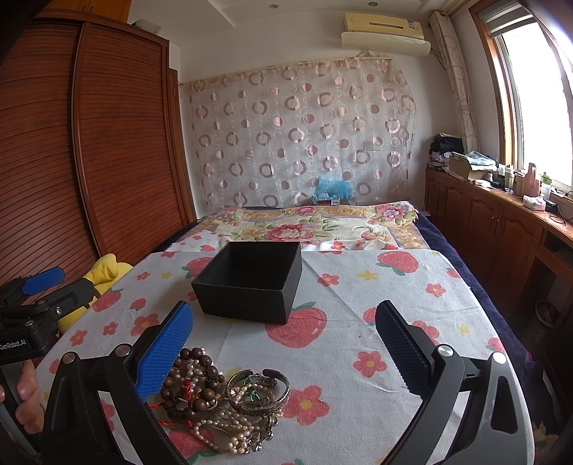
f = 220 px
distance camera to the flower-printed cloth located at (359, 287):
319 mm
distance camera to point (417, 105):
1647 mm
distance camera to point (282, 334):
253 mm
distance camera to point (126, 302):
324 mm
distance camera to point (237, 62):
1756 mm
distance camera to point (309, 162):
2088 mm
